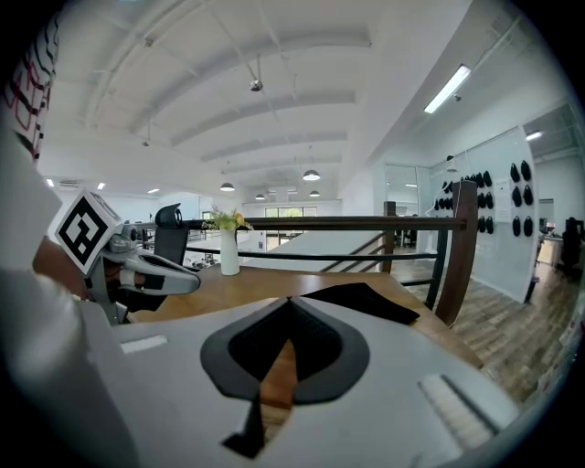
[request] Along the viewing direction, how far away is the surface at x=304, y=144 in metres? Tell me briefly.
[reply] 4.14 metres.
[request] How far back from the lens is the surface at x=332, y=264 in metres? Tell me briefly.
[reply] Estimated at 2.14 metres.
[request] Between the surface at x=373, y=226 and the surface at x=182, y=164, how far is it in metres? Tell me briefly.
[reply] Around 5.99 metres.
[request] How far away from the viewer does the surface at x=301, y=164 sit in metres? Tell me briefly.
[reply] Approximately 5.18 metres.
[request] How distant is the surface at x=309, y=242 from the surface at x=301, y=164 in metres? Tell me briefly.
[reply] roughly 4.04 metres
